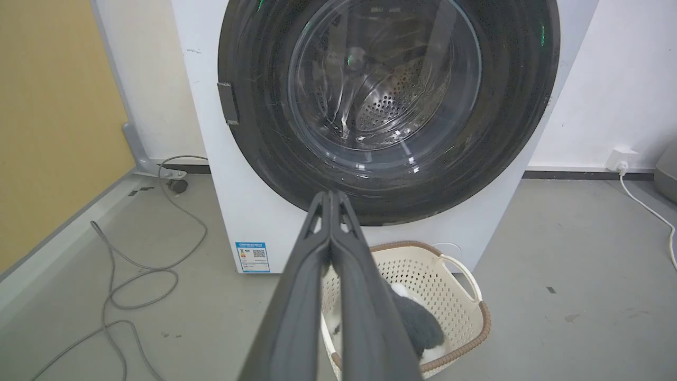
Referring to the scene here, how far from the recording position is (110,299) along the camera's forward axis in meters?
0.615

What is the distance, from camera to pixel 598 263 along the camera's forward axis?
743 millimetres

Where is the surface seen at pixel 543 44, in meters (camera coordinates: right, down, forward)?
(0.280, -0.192, 0.337)

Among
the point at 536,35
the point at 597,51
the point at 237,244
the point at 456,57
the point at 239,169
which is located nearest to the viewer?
the point at 536,35

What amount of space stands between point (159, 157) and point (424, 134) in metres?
1.072

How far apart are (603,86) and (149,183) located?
1820 millimetres

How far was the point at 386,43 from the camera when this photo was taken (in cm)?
41.1

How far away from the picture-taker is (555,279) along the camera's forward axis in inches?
27.40

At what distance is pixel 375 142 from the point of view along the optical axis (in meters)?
0.510

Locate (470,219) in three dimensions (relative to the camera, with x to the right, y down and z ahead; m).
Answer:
(0.293, 0.077, 0.566)

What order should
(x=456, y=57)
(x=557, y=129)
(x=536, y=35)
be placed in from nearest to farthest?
(x=536, y=35)
(x=456, y=57)
(x=557, y=129)

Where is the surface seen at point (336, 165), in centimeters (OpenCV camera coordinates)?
(-0.2, -3.6, 49.8)

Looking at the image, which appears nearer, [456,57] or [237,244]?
[456,57]

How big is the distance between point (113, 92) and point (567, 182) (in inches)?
72.49

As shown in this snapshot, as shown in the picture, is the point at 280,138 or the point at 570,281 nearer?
the point at 280,138

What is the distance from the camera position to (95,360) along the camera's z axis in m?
0.501

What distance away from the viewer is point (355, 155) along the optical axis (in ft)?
1.695

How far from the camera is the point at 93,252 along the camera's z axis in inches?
29.08

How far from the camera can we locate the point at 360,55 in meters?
0.424

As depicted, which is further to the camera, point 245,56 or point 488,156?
point 488,156

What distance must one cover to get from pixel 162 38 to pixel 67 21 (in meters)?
0.243

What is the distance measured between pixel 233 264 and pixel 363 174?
0.467m

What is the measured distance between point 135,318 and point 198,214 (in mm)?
371
